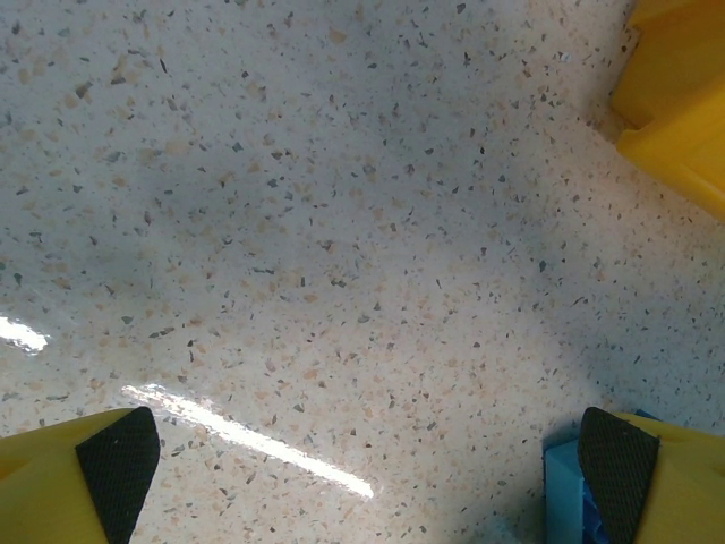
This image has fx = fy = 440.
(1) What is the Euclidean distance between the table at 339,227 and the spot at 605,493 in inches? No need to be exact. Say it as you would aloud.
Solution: Four inches.
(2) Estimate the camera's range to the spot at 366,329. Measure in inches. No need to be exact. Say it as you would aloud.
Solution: Six inches.
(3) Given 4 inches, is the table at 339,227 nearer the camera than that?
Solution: No.
